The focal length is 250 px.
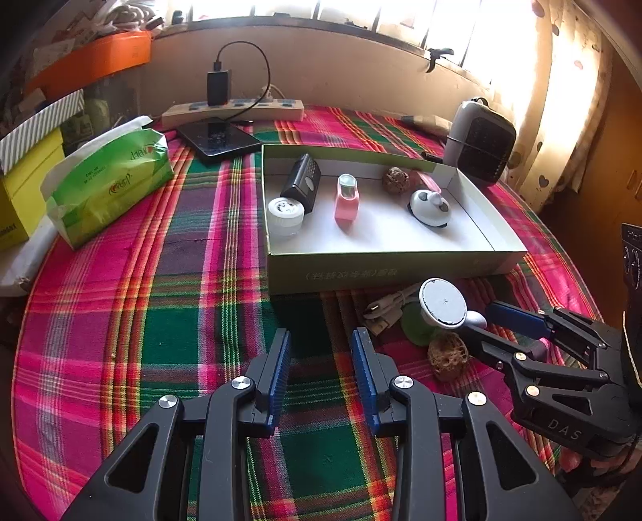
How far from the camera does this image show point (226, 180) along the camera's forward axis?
220 millimetres

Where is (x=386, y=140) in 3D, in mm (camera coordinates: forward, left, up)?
(380, -116, 233)

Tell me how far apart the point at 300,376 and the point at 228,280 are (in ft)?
0.250

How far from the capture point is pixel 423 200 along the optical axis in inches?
8.73

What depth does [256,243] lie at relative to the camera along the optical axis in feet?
0.573

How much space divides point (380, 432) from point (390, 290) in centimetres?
11.1

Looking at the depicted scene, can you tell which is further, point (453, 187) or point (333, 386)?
point (453, 187)

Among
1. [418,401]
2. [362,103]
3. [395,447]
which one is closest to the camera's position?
[418,401]

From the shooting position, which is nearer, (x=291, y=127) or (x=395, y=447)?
(x=395, y=447)

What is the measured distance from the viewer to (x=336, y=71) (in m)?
0.429

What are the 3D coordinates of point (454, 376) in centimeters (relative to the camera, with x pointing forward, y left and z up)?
(12.4, -8.0, -6.2)

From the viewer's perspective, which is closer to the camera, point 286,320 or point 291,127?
point 286,320

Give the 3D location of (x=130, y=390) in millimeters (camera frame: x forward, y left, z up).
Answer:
(95, 106, -65)

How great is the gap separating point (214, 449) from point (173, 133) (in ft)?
1.370

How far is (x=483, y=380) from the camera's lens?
0.434ft

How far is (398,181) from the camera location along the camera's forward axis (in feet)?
0.751

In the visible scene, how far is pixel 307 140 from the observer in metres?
0.309

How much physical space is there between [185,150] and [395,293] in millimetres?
300

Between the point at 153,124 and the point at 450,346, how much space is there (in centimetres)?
54.5

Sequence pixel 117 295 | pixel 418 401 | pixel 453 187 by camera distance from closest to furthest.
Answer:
1. pixel 418 401
2. pixel 117 295
3. pixel 453 187

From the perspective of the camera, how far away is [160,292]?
137 mm

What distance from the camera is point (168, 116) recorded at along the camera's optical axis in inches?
11.81

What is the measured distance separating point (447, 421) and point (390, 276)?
0.105 metres
